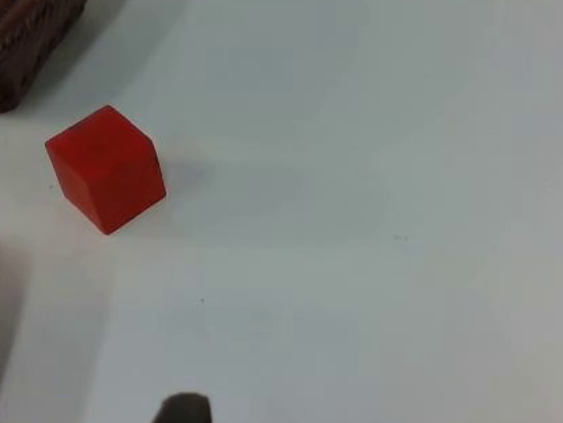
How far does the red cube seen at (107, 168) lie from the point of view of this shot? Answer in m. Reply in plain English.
The camera's distance to the red cube seen at (107, 168) comes out to 0.479 metres.

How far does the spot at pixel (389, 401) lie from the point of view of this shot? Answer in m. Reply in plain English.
The camera's distance to the spot at pixel (389, 401) comes out to 0.423 metres.

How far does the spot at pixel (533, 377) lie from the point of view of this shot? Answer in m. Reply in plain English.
The camera's distance to the spot at pixel (533, 377) comes out to 0.429 metres.

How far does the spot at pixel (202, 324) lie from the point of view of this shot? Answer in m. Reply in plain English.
The camera's distance to the spot at pixel (202, 324) comes out to 0.460 metres.

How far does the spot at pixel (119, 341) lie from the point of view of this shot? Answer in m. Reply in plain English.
The camera's distance to the spot at pixel (119, 341) comes out to 0.455 metres.

